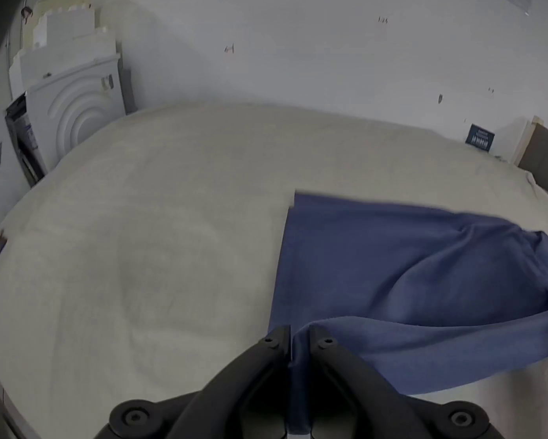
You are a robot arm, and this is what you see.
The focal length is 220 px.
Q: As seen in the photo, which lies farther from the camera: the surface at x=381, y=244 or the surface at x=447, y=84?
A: The surface at x=447, y=84
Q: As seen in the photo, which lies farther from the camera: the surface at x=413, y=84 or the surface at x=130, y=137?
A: The surface at x=413, y=84
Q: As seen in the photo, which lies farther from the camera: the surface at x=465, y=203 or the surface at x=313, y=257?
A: The surface at x=465, y=203
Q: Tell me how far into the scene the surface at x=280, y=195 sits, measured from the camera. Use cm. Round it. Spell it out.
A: Thirty-seven centimetres
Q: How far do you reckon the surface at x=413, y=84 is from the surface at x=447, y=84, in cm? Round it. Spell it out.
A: Seventeen centimetres
